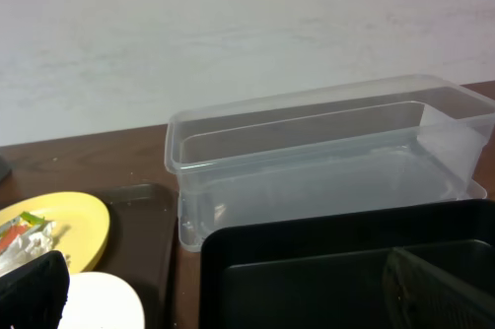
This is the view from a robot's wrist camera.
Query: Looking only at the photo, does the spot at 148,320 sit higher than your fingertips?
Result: nope
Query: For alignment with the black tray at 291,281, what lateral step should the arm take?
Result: right: 63 millimetres
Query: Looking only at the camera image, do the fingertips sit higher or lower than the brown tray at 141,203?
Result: lower
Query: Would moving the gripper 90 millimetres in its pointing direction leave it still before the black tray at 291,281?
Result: yep
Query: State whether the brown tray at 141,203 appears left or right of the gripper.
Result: left
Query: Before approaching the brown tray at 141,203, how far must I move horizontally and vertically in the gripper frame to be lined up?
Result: left: 101 millimetres, down: 148 millimetres
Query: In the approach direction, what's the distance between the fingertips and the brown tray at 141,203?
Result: approx. 278 millimetres
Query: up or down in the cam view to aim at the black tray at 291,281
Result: down
